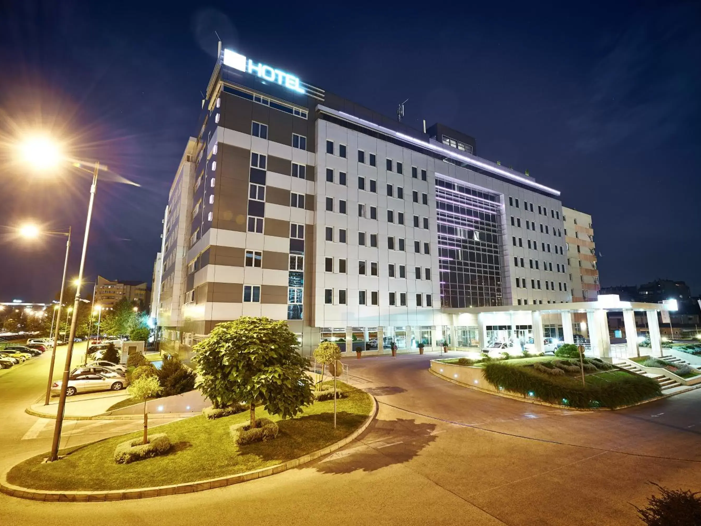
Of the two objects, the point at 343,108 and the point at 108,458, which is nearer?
the point at 108,458

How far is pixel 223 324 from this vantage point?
44.9ft

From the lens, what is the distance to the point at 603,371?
23659 mm

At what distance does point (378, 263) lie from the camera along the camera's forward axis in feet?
142

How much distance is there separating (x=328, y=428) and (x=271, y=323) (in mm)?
4874

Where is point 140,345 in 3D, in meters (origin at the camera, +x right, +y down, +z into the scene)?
(-26.89, 10.50, 44.94)

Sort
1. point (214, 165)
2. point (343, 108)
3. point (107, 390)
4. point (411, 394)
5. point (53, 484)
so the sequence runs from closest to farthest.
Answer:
point (53, 484) < point (411, 394) < point (107, 390) < point (214, 165) < point (343, 108)

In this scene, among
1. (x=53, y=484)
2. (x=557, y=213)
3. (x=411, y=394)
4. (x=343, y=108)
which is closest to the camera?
(x=53, y=484)

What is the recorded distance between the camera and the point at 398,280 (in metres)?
44.7

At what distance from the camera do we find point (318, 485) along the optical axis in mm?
9494

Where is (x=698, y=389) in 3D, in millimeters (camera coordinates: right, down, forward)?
(24441, 8836, 23693)

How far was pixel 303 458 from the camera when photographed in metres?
11.3

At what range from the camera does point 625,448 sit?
12.1 m

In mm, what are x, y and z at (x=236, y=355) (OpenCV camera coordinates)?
(-4006, 3250, 12252)

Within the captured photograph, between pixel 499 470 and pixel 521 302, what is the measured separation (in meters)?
53.4

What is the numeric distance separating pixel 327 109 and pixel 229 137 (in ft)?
44.1

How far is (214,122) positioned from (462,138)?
42708 mm

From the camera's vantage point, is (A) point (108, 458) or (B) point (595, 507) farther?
(A) point (108, 458)

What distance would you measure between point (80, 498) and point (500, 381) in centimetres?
2011

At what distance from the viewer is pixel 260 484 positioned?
384 inches

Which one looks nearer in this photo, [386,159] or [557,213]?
[386,159]

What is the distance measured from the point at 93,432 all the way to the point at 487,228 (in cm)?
5606

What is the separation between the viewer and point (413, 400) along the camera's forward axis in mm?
19305
